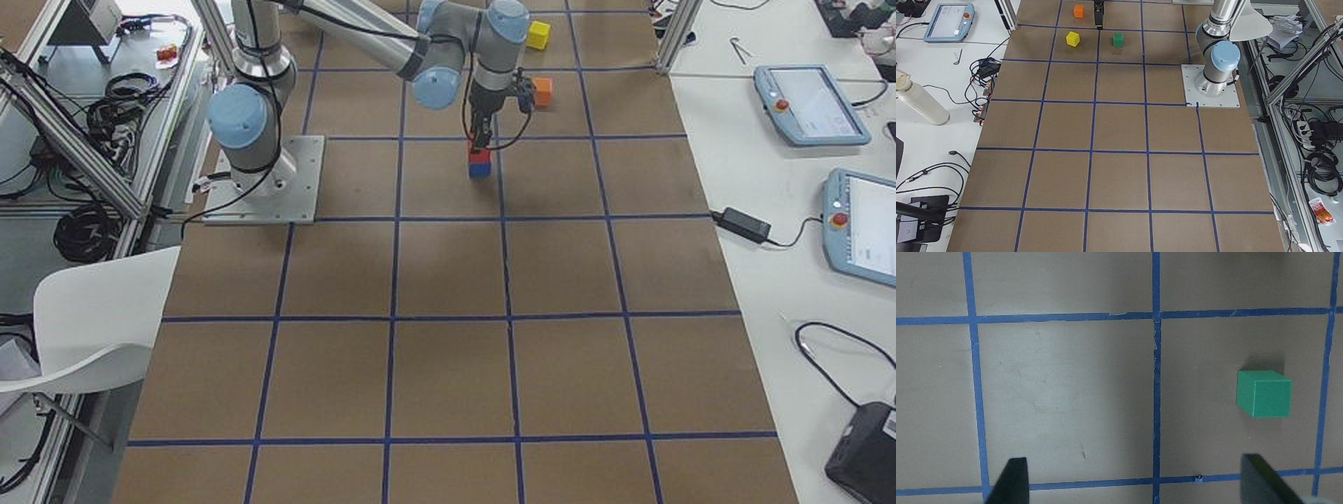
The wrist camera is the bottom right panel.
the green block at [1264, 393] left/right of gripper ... right
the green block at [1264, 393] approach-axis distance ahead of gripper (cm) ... 27.4
